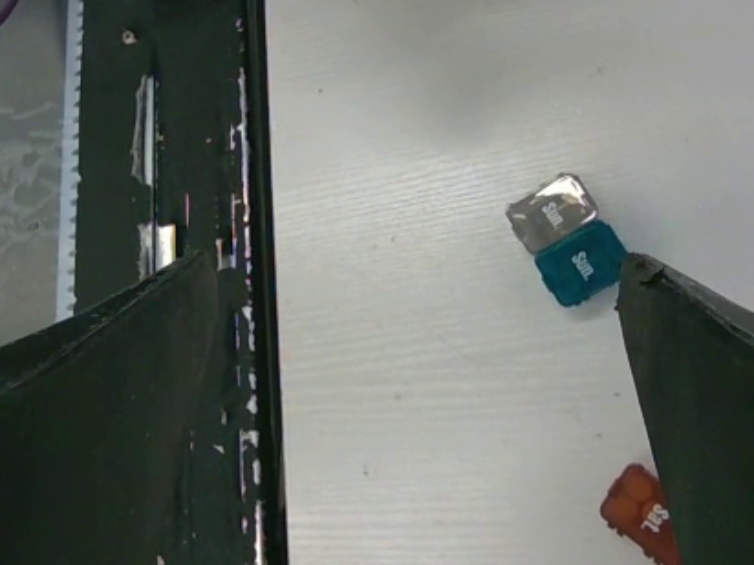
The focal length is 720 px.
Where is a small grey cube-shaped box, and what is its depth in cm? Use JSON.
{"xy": [560, 207], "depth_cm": 34.3}
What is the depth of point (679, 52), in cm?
37.1
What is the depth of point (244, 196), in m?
0.411
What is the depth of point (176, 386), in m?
0.126
